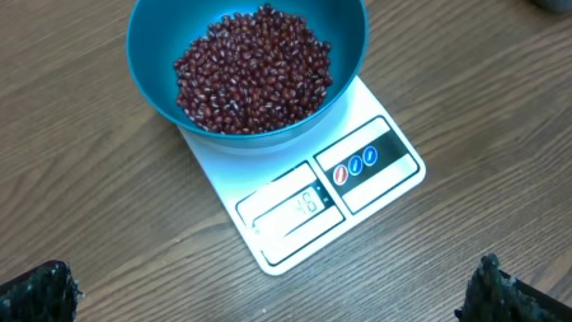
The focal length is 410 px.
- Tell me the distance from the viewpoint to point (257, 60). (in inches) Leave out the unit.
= 12.7
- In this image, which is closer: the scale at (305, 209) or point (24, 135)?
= scale at (305, 209)
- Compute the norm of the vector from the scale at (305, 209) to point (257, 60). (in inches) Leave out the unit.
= 4.8
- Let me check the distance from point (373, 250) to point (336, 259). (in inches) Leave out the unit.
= 1.2
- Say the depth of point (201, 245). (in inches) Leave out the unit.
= 13.1
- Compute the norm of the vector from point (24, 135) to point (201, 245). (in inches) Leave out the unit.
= 7.9
